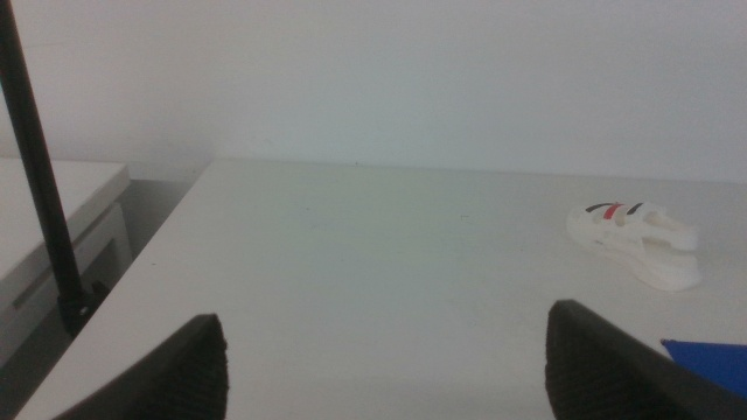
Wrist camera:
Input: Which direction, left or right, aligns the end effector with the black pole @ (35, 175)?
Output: With the gripper as reference, the black pole @ (35, 175) sits to the left.
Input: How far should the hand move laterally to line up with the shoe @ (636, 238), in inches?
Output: The left/right displacement of the shoe @ (636, 238) relative to the tool tip is 8.9 inches right.
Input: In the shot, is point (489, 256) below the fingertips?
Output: No.
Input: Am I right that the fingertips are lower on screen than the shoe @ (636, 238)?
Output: Yes.
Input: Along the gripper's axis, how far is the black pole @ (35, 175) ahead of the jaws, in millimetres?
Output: Measured along the approach axis, the fingertips are short of the black pole @ (35, 175) by 309 millimetres.
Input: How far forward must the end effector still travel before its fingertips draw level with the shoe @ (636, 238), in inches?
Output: The axial distance from the jaws to the shoe @ (636, 238) is 12.7 inches.
